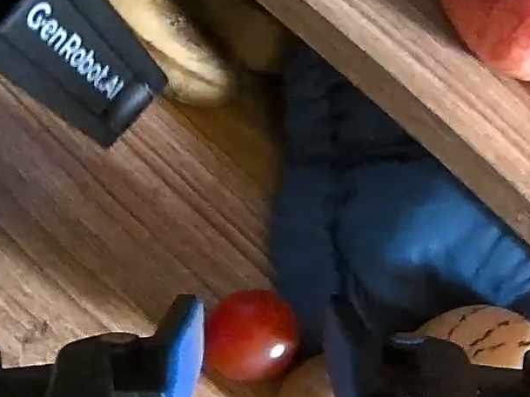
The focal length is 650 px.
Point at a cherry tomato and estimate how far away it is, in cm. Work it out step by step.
Position in the image: (251, 336)
Opposite edges: (251, 289), (251, 382)
Span in the image = 382 − 289 = 93 px
Actual span ≈ 2.5 cm
Depth = focal length × actual span / span in the image = 650 × 2.5 / 93 = 17.5 cm
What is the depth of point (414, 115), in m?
0.167
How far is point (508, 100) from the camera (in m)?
0.176
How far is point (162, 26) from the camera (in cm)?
20.2
